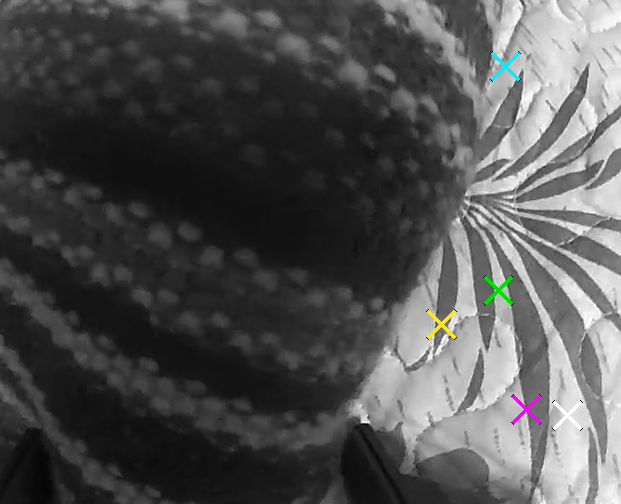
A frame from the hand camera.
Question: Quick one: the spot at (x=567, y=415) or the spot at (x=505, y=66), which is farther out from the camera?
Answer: spot at (x=505, y=66)

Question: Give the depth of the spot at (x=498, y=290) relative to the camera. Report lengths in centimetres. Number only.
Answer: 11.0

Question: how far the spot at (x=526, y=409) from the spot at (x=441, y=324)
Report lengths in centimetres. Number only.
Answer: 2.9

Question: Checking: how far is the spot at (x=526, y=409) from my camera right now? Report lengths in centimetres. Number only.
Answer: 10.1

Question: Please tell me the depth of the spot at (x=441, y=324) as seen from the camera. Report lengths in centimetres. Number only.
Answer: 11.4

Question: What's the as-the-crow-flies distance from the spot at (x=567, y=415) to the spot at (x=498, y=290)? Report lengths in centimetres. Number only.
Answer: 3.3

